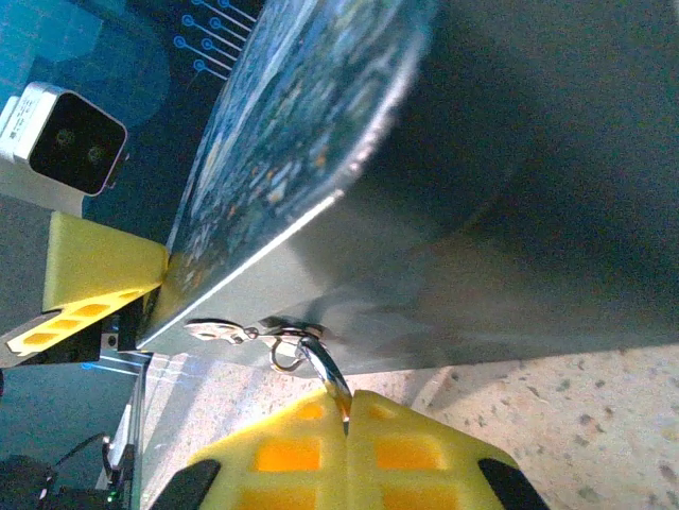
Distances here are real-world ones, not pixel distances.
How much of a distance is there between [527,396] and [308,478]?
61 millimetres

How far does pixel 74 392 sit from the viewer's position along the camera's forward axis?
0.70 m

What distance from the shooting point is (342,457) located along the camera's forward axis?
64 millimetres

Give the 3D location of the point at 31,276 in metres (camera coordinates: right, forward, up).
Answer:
(-0.102, 0.135, -0.006)

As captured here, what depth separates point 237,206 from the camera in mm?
75

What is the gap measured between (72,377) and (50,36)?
1.751 feet

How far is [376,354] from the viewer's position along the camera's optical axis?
11.9cm

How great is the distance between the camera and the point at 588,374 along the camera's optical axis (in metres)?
0.09

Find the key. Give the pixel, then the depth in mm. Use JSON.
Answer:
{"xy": [331, 380], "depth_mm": 90}

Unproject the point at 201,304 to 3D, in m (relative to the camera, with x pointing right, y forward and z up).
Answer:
(-0.028, 0.082, -0.009)

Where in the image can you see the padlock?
(289,349)

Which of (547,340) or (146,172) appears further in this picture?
(146,172)

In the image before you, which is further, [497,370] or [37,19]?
[37,19]

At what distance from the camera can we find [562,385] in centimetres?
9.0

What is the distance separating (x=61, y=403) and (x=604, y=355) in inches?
32.94

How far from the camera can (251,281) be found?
0.208 ft

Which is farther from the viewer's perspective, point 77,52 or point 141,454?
point 77,52

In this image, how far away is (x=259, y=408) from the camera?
228 millimetres

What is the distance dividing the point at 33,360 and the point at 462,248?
0.20 m
